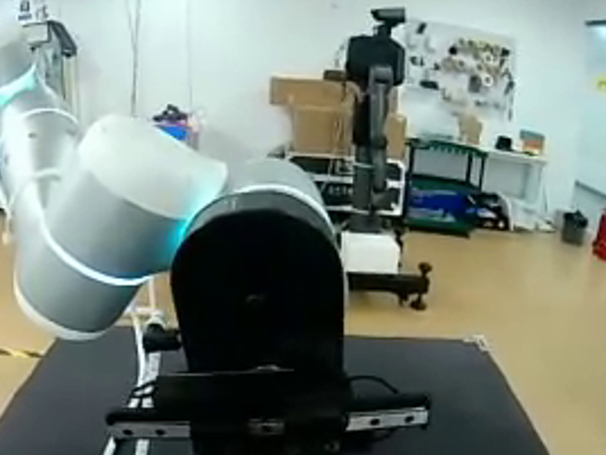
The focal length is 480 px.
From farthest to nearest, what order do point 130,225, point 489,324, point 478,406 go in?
point 489,324 → point 478,406 → point 130,225

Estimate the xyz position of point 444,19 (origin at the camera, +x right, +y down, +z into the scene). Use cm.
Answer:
(127.2, -187.3, 381.9)

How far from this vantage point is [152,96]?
3790mm

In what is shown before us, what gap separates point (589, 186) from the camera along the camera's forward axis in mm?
4207

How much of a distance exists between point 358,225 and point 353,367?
74.63 inches

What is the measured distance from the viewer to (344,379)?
7.41 inches

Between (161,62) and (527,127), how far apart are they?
10.844ft

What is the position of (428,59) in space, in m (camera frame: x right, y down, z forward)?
(1.113, -1.492, 3.918)

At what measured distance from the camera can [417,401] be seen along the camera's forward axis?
0.176m

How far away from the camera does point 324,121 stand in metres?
3.382

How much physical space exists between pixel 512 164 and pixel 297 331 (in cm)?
453.1

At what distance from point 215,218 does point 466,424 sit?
0.502 meters

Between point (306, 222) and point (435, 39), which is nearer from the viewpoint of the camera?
point (306, 222)

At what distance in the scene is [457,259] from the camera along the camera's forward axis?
10.554ft

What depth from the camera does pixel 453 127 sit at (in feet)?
13.408

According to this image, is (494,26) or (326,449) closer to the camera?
(326,449)

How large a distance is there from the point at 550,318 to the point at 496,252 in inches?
40.25

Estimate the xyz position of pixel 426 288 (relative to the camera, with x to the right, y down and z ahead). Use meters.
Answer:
(0.651, 0.302, 2.447)

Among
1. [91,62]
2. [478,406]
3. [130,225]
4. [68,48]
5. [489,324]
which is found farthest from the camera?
[91,62]

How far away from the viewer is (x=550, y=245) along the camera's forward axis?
3.761 m

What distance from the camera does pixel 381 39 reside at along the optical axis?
2278 millimetres

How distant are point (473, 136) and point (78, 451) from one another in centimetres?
413.3

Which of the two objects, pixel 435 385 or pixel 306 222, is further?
pixel 435 385
